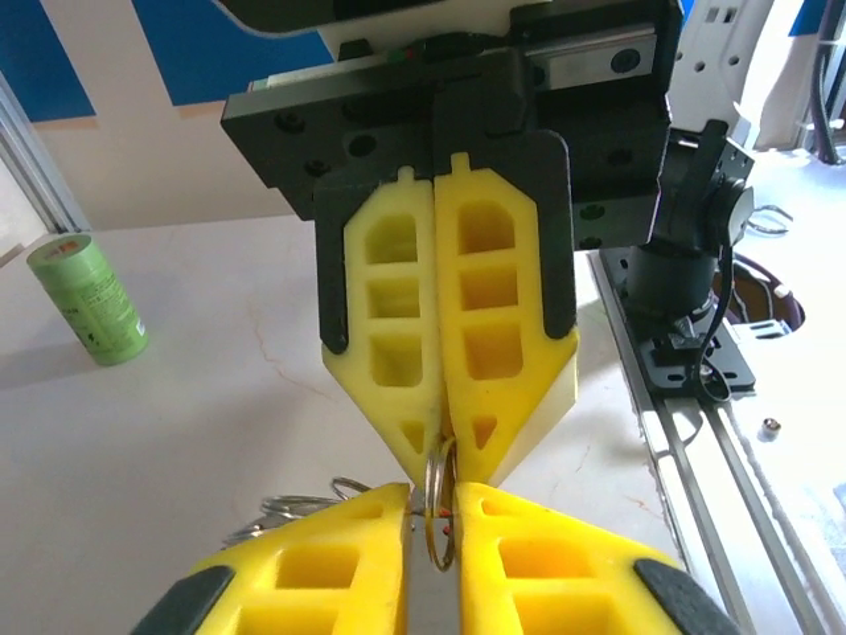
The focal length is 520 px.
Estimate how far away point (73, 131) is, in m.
0.703
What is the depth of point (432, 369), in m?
0.100
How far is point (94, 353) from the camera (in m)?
0.453
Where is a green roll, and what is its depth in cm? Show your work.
Pixel: (81, 283)
Opposite edges: (53, 241), (131, 357)
Span in the image = sqrt((131 - 53)**2 + (357 - 241)**2) = 140 px
Physical span ~ 11.4 cm
Depth = focal length * physical span / span in the image = 520 * 11.4 / 140 = 42.3 cm
